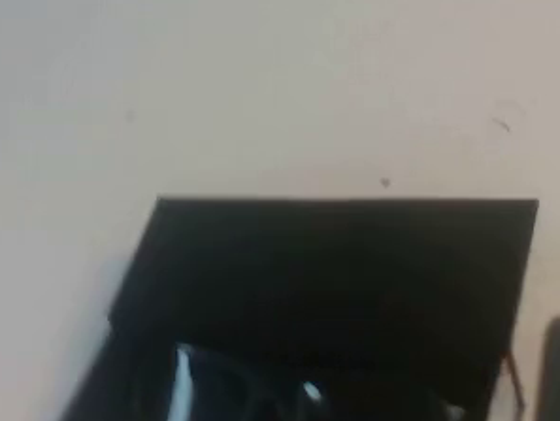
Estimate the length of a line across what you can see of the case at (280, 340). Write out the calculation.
True span ≈ 16.4 cm
Edge pixels: (112, 309), (521, 386)
Span in pixels = √((521 - 112)² + (386 - 309)²) = 416 px
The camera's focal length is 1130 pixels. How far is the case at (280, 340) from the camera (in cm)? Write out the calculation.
Depth = focal length · true span / span in pixels = 1130 · 16.4 / 416 = 44.5 cm
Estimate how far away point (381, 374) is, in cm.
40.6
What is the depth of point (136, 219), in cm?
57.5
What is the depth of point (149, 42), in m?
0.691
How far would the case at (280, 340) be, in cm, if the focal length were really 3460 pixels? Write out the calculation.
Depth = focal length · true span / span in pixels = 3460 · 16.4 / 416 = 136.4 cm
